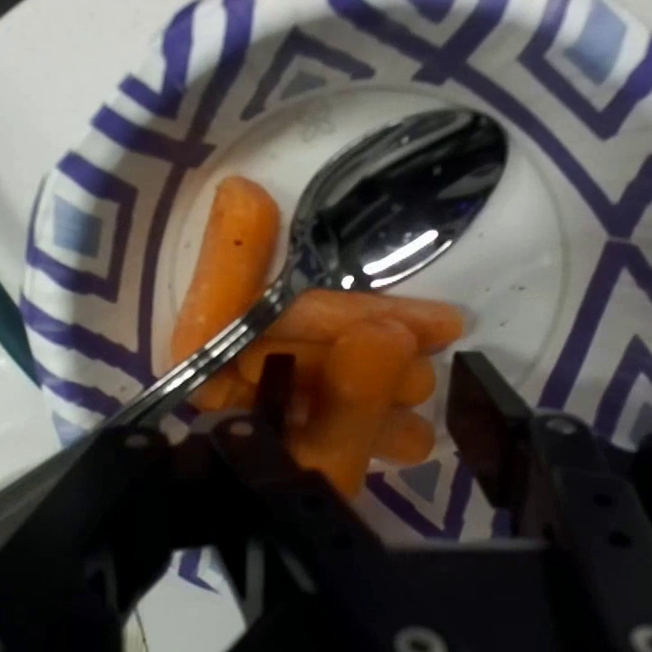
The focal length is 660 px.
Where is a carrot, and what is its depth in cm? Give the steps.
Pixel: (376, 347)
Edge pixels: (323, 388), (387, 415)
Size in the image = √((387 − 323)² + (415 − 388)²) = 69 px
Physical size ≈ 1.7 cm
Depth = focal length × physical size / size in the image = 660 × 1.7 / 69 = 16.3 cm
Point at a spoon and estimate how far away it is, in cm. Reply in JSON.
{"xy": [396, 196], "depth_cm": 15.4}
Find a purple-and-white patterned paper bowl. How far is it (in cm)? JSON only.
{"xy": [593, 273], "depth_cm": 15.5}
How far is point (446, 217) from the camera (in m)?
0.157
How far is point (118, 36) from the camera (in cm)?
15.1
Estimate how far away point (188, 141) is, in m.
0.141
